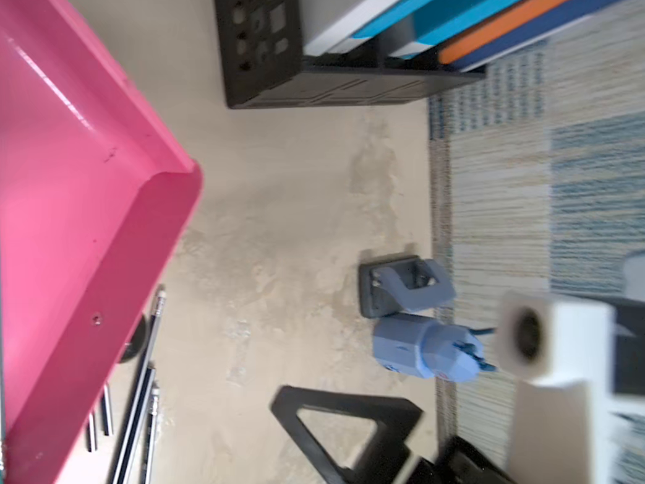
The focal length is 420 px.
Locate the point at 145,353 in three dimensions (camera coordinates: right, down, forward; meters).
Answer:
(-0.135, 0.079, 0.290)

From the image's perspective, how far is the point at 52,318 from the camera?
0.536ft

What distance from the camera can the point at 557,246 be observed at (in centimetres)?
56.3

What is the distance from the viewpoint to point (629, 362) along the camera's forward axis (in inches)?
6.82

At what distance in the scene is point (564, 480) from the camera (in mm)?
172

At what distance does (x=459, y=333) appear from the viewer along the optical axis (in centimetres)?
45.9

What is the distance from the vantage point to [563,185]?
0.556 metres

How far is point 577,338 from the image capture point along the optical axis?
169 millimetres

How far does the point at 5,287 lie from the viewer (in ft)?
0.465

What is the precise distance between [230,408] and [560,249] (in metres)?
0.417

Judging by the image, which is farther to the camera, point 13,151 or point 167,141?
point 167,141

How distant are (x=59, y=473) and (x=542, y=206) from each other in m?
0.563

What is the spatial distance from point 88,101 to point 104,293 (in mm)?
79

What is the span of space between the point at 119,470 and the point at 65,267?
0.187 metres

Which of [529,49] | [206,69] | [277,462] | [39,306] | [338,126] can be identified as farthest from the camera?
[529,49]

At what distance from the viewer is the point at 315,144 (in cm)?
42.4

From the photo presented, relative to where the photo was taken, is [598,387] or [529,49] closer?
[598,387]

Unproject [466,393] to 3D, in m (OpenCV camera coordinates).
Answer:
(0.190, 0.201, 0.637)

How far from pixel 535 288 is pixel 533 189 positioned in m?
0.110

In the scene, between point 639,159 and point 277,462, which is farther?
point 639,159

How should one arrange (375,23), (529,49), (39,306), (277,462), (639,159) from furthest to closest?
1. (529,49)
2. (639,159)
3. (277,462)
4. (375,23)
5. (39,306)

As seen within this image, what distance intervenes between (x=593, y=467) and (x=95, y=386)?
7.29 inches

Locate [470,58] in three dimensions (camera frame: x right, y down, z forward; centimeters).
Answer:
(11.9, -14.6, 42.3)
